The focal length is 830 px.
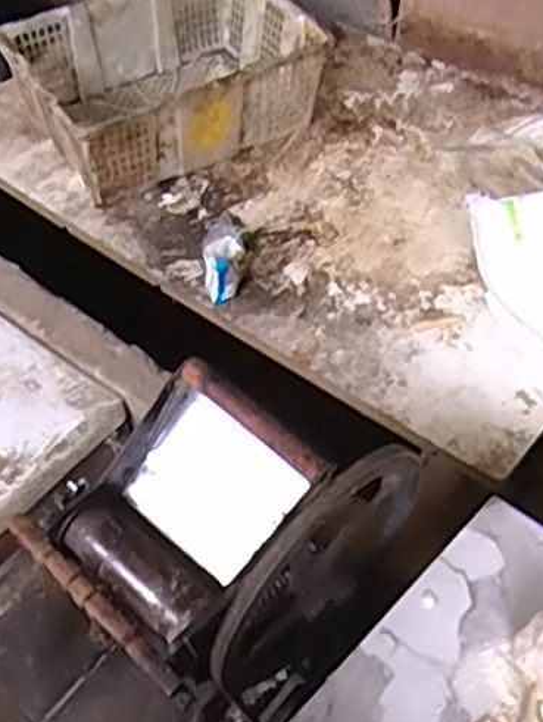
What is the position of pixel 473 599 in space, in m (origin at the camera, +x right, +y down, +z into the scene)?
(0.172, 0.204, 0.697)

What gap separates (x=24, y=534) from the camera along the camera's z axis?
735 mm

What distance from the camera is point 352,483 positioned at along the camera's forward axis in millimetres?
627

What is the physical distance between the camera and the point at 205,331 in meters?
1.516

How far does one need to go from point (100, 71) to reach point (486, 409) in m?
0.921

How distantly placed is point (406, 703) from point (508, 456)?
18.66 inches

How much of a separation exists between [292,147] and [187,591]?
0.972m

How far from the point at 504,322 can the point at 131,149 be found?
0.618 m

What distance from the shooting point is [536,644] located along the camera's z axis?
2.061ft

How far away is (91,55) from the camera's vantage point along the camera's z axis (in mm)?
1494

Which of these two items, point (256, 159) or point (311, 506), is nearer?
point (311, 506)

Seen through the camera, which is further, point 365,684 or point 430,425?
point 430,425

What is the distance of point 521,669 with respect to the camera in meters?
0.647

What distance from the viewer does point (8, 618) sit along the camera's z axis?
35.55 inches

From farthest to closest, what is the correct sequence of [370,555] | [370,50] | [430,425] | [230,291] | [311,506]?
[370,50] → [230,291] → [430,425] → [370,555] → [311,506]

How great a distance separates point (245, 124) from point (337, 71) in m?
0.295

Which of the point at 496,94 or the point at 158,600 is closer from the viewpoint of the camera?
the point at 158,600

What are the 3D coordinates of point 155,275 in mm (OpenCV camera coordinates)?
(-177, -127, 1265)

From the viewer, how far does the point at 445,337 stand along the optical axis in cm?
118.0

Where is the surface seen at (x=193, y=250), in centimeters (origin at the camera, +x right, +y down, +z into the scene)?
(-12.0, -16.6, 127.9)

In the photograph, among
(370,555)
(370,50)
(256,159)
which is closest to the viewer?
(370,555)

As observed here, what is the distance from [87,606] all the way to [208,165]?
90.5 centimetres

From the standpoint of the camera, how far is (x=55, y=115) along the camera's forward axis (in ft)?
4.178
